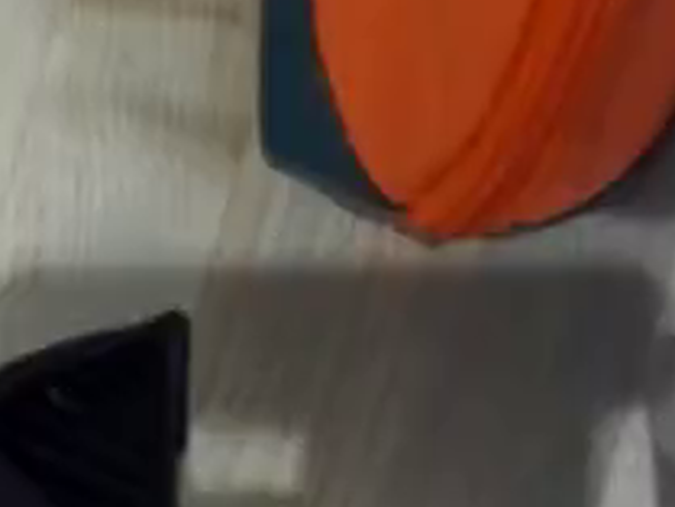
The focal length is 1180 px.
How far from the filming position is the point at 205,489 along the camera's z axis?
242 millimetres

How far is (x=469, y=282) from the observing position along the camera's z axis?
0.250 m

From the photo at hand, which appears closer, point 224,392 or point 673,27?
point 673,27

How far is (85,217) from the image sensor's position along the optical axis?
0.247 metres

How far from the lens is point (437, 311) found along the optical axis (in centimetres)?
24.9

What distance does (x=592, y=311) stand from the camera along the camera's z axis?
9.90 inches

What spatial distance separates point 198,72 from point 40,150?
0.038m

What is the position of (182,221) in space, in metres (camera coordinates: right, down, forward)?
(-0.033, -0.007, 0.248)

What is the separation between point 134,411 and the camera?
0.167 m

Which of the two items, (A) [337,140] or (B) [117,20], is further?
(B) [117,20]

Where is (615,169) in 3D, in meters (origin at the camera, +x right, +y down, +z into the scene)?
(0.049, -0.015, 0.219)

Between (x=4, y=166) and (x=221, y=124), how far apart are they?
0.047m

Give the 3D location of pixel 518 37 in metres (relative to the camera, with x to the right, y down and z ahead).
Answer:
(0.027, -0.033, 0.185)

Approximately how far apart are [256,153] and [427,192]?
0.052 m

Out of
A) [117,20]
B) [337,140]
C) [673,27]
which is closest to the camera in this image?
[673,27]

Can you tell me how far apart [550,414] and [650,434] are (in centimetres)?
2.0

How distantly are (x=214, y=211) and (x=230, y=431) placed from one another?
0.046 metres

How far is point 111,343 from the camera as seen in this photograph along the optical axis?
0.577ft

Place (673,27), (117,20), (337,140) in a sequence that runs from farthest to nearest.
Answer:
(117,20) → (337,140) → (673,27)

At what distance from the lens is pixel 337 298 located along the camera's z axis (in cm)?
24.8

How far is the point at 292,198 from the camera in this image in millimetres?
250

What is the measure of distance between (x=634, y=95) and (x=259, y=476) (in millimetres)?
105

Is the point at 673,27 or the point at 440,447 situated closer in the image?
the point at 673,27
